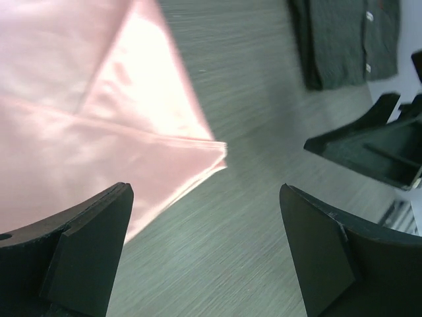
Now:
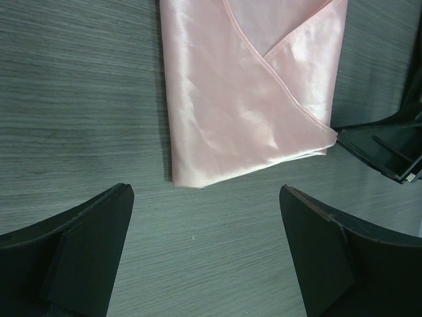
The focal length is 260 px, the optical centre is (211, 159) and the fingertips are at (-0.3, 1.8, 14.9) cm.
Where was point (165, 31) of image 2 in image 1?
out of view
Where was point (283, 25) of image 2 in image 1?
[88, 62]
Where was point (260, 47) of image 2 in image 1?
[66, 103]
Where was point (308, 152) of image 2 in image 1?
[199, 177]
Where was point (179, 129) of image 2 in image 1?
out of view
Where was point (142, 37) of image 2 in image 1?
out of view
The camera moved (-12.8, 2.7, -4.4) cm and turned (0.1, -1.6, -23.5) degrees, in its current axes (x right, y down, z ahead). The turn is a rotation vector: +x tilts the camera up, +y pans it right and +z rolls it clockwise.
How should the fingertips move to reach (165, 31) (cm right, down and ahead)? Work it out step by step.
Same point in image 1: out of view, so can't triangulate
Depth by eye ≈ 21.0 cm
Right of the camera ≈ -3.8 cm
Down from the camera ≈ -10.5 cm
Offset = (right, down, depth) - fingertips = (-3.8, -10.5, 21.0) - (-0.3, 1.8, 14.9) = (-3.5, -12.3, 6.1) cm
Would the fingertips close on that exact spot? no
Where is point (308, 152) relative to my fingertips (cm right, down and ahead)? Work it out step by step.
Same point in image 1: (199, 177)
Lens distortion: small
Without the rotation = (199, 177) rotated by (-0.1, 1.6, 23.5) degrees = (200, 173)
Parallax in x = 200 - 308 = -108 px
Pixels from centre = 200 - 211 = -11 px
Depth = (focal length · move right - pixels from centre · move ahead) / parallax = (260 · (-12.8) - (-11) · (-4.4)) / (-108) = (-3328 - 48.4) / (-108) = -3376.4 / (-108) = 31.3 cm
Right of the camera = (x - centre x) · depth / focal length = (308 - 211) · 31.3 / 260 = 11.7 cm
Down from the camera = (y - centre y) · depth / focal length = (152 - 159) · 31.3 / 260 = -0.8 cm
Offset = (right, down, depth) - fingertips = (11.7, -0.8, 31.3) - (-0.3, 1.8, 14.9) = (12.0, -2.6, 16.4) cm
Would the fingertips close on that exact spot? no
